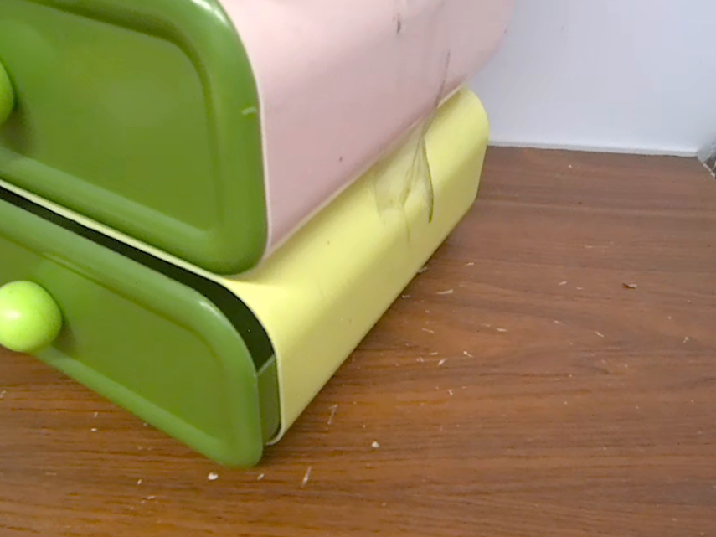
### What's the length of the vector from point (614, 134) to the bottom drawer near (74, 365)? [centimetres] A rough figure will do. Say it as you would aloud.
forty-four centimetres

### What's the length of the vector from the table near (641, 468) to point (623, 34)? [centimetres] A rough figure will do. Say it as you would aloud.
thirty-three centimetres

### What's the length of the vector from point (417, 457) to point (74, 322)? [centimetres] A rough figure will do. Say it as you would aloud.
fourteen centimetres

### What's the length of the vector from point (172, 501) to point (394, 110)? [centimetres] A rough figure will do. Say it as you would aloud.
sixteen centimetres

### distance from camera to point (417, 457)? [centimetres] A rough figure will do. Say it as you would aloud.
twenty-three centimetres

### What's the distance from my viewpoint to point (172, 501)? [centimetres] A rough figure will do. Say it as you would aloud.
twenty centimetres

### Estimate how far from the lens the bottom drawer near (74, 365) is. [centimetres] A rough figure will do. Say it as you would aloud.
twenty-two centimetres

